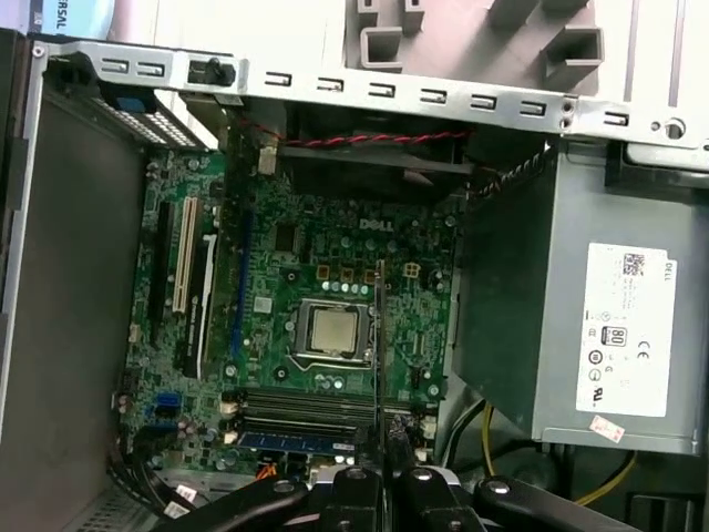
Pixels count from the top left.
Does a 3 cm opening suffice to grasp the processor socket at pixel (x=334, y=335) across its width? no
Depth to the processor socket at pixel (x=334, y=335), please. I'd say 13.2 in.
